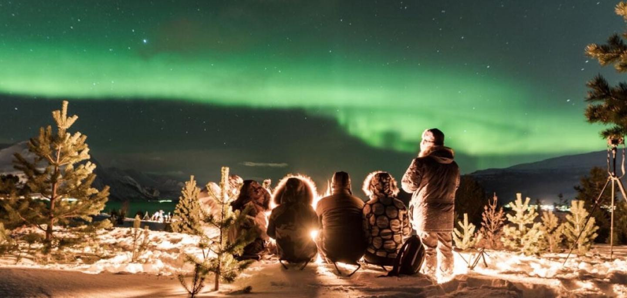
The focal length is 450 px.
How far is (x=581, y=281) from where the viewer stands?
6570 millimetres

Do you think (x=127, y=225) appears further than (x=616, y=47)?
Yes

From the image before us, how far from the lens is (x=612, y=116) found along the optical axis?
7.77 metres

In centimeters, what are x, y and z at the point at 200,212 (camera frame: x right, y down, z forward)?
(-156, 87, 618)

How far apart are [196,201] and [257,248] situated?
6868mm

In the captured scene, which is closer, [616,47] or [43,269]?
[43,269]

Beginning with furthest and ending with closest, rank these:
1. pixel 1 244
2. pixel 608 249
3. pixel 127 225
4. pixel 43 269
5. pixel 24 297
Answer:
1. pixel 127 225
2. pixel 608 249
3. pixel 1 244
4. pixel 43 269
5. pixel 24 297

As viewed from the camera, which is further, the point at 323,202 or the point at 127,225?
the point at 127,225

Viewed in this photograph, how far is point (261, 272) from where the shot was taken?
695 centimetres

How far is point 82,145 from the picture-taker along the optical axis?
8.49 metres

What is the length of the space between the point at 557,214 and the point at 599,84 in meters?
18.9

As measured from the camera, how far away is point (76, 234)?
26.8 feet

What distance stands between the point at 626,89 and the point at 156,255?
362 inches

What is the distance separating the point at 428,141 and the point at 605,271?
3739 mm

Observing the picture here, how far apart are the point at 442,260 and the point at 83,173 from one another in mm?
6514

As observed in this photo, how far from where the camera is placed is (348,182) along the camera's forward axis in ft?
25.7

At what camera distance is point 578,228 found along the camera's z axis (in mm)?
11062

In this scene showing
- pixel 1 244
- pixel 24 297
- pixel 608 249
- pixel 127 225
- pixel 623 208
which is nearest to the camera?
pixel 24 297

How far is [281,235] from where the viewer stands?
24.3 ft

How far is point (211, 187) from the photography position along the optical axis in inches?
233

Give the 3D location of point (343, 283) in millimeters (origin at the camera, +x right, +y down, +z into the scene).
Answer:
(406, 1833, 6125)

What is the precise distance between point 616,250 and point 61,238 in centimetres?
1344

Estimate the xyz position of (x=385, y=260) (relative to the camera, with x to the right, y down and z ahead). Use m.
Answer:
(1.19, 1.83, 7.38)
